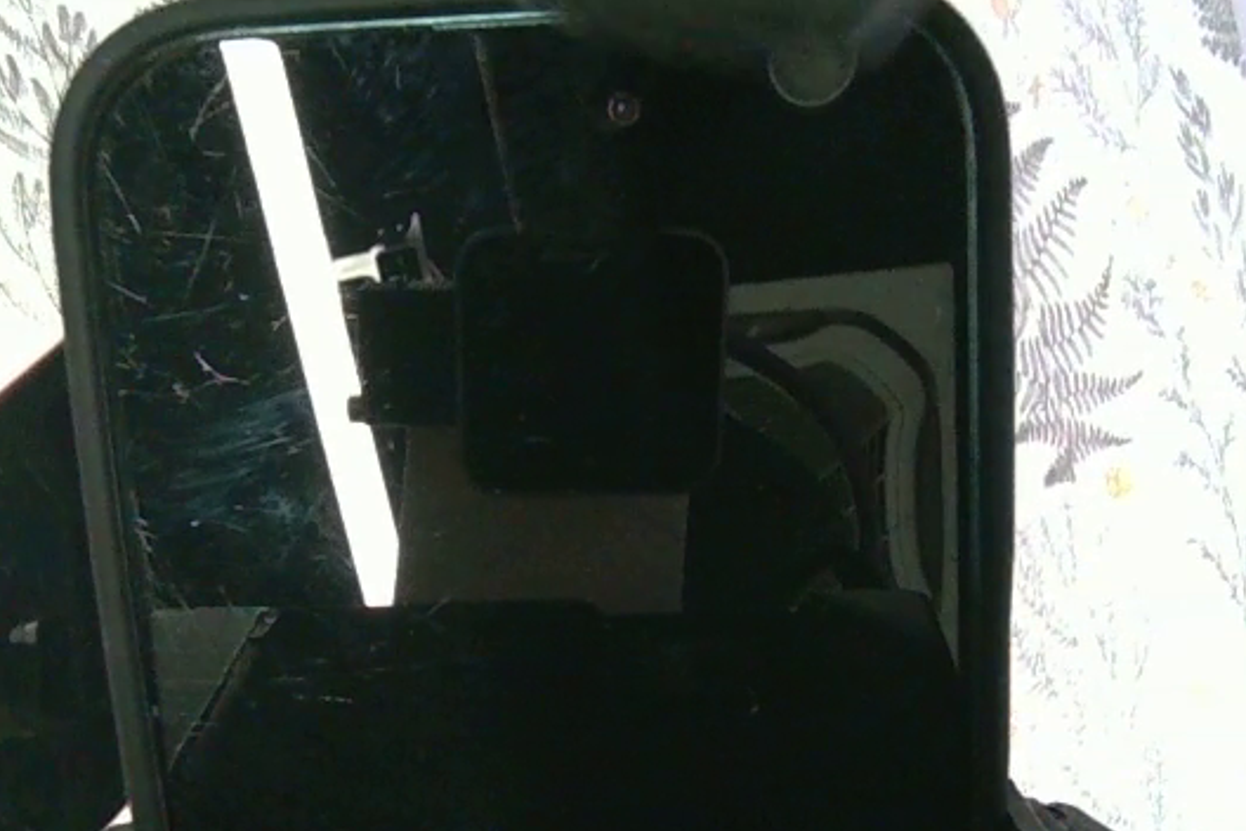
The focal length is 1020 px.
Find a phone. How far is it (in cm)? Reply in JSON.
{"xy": [539, 329], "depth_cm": 8.3}
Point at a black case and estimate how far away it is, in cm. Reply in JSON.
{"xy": [267, 10], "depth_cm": 7.6}
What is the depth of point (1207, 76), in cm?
40.3
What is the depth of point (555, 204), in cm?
8.0
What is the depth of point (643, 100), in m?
0.079
